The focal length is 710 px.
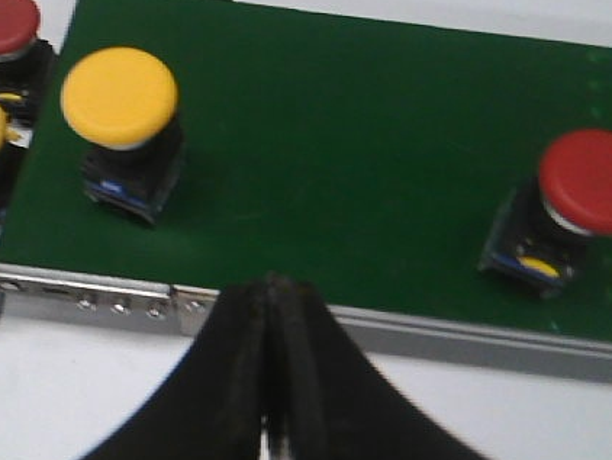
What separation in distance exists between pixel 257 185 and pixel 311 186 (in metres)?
0.023

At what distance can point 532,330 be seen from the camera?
11.64 inches

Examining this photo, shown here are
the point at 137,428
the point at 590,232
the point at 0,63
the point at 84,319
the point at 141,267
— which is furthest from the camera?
the point at 84,319

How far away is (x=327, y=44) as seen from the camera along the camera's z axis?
1.110ft

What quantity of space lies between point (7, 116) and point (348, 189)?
196 mm

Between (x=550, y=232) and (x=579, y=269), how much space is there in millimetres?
22

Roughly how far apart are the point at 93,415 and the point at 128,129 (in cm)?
15.6

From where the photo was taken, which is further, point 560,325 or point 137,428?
point 560,325

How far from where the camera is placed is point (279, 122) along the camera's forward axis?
12.63 inches

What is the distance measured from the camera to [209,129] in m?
0.316

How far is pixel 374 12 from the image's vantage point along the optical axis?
0.433m

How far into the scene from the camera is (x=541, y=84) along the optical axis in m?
0.339

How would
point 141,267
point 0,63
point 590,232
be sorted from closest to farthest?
1. point 590,232
2. point 141,267
3. point 0,63

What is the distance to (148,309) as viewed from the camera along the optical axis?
0.964 ft

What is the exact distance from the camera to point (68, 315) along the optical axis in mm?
350

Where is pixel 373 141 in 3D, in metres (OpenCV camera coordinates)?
(0.030, -0.040, 0.321)

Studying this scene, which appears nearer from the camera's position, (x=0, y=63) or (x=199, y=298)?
(x=199, y=298)

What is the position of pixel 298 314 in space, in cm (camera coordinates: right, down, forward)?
(-0.1, 1.2, 10.6)

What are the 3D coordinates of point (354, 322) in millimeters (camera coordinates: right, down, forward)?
(20, 38, 298)

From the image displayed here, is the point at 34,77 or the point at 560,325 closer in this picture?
the point at 560,325

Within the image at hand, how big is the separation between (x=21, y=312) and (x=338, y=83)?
19.1 centimetres

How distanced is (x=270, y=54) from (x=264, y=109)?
0.031 metres

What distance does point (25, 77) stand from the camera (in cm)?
34.7
